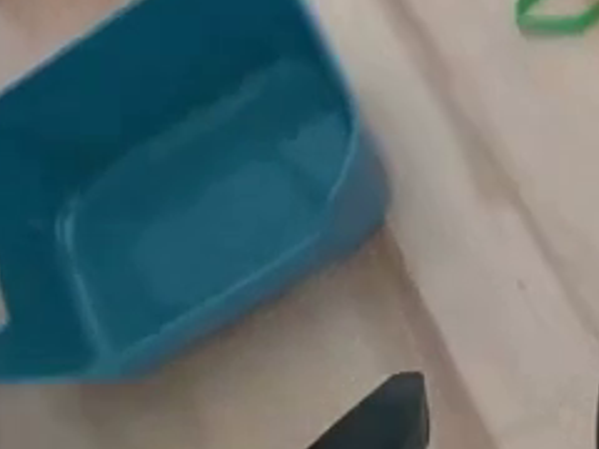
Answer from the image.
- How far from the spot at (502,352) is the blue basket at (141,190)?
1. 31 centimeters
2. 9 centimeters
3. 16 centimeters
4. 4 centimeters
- 3
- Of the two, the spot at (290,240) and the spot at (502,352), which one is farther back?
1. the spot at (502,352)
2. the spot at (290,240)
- 2
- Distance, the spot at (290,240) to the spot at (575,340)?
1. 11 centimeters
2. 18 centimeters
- 1
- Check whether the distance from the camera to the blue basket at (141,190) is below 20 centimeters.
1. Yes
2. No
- 2
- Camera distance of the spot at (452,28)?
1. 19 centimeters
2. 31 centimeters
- 2
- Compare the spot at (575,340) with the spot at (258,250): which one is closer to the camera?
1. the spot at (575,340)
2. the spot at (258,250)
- 1
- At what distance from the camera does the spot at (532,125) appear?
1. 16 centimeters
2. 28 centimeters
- 2
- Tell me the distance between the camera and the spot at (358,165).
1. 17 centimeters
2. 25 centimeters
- 2
